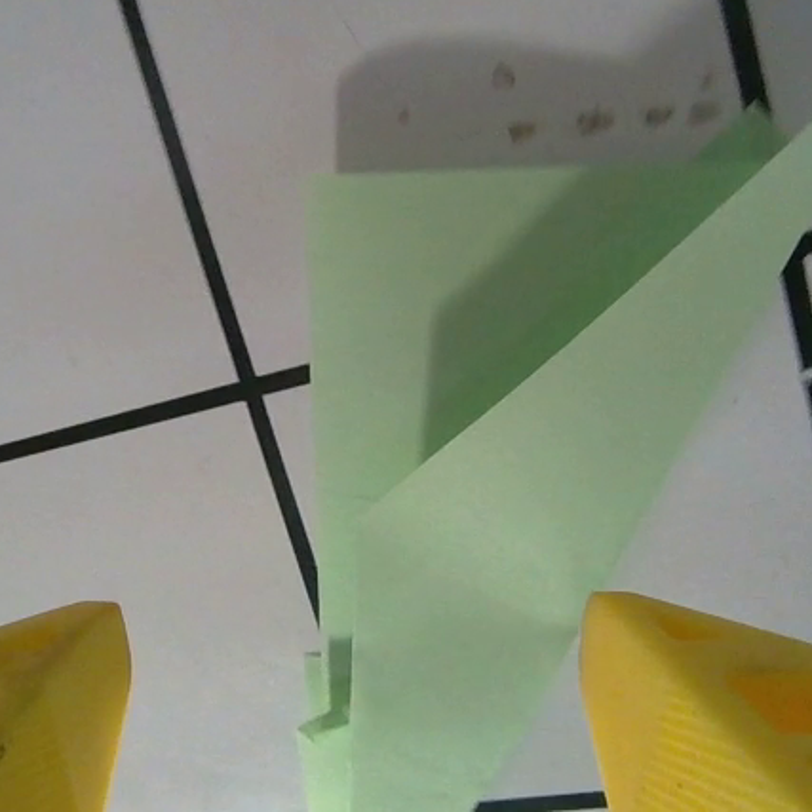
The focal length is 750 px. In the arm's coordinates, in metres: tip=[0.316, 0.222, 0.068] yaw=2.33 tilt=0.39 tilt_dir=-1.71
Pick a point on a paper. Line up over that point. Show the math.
Paper: at (531, 328)
Going straight down, the gripper lands at: (415, 503)
Offset right in the image ~ 0.020 m
Offset up in the image ~ 0.033 m
Image right, in the arm's axes = (cos(yaw), sin(yaw)) = (cos(2.33), sin(2.33)) = (-0.688, 0.725)
Image up, in the arm's axes = (-sin(yaw), cos(yaw)) = (-0.725, -0.688)
Move = offset right * image right + offset up * image up = 0.020 * (-0.688, 0.725) + 0.033 * (-0.725, -0.688) = (-0.038, -0.008) m
Target = tip + move = (0.316, 0.222) + (-0.038, -0.008) = (0.278, 0.214) m
Length of the move = sqrt((-0.038)**2 + (-0.008)**2) = 0.039 m
Lined up before moving (within 0.02 m)? 0.039 >= 0.02, so no
